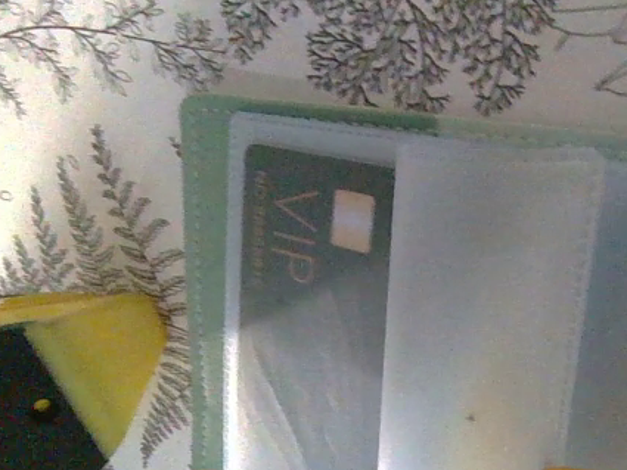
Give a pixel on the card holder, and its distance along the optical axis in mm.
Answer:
(201, 295), 152 mm

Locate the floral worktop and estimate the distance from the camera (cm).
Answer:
(46, 74), 17.1 cm

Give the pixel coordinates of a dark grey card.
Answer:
(312, 295)

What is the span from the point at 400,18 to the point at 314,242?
0.147ft

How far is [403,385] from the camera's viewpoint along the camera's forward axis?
0.345ft

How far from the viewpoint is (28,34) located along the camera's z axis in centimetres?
17.2

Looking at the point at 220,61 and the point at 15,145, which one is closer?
the point at 220,61

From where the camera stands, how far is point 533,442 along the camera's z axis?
0.311 ft

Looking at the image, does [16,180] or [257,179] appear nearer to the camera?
[257,179]

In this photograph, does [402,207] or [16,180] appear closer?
[402,207]

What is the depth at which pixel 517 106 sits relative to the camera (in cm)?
9.8

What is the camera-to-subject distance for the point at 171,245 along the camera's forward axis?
15.5 cm

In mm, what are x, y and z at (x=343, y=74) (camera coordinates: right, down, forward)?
(6, -32, 117)

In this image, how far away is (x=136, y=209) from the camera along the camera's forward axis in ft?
0.525

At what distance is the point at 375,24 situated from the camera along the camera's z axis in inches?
4.37

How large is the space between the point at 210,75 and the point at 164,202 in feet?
0.117

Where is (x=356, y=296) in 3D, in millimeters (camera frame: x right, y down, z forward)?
(8, 12, 111)

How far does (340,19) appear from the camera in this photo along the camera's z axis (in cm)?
11.5

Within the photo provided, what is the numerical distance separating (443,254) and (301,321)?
3.8 centimetres
